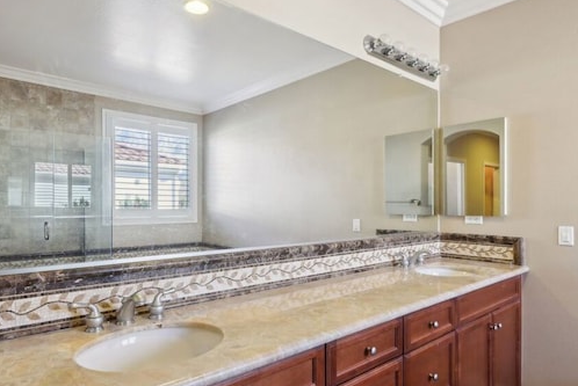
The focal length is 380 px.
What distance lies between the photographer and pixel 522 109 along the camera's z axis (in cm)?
256

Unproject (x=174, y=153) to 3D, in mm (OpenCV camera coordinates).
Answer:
(-498, -170, 1645)

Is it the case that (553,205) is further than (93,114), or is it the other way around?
(553,205)

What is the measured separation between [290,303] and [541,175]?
189cm

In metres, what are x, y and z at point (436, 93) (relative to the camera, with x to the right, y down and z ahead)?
(1.11, -0.75, 2.97)

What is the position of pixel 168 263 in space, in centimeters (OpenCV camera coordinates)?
(-47, 28, 145)

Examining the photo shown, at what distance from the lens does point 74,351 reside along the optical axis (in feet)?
3.35

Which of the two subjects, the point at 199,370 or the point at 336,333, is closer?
the point at 199,370

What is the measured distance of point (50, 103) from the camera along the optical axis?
1291 mm

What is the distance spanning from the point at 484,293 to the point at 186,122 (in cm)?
182

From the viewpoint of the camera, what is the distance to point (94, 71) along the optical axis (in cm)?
139

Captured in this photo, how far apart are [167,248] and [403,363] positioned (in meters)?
1.07

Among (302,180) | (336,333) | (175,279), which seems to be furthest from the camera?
(302,180)

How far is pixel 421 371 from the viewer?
165 centimetres

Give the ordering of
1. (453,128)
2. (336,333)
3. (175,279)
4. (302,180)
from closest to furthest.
(336,333), (175,279), (302,180), (453,128)

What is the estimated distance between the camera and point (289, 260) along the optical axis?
6.27 feet

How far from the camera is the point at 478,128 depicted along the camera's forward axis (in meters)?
2.73

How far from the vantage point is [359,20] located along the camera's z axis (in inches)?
93.1

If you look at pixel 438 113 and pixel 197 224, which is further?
pixel 438 113

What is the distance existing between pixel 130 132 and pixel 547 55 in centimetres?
250

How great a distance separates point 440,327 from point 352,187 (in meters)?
1.01

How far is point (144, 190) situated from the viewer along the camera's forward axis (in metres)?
1.53

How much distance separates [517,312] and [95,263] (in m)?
2.49
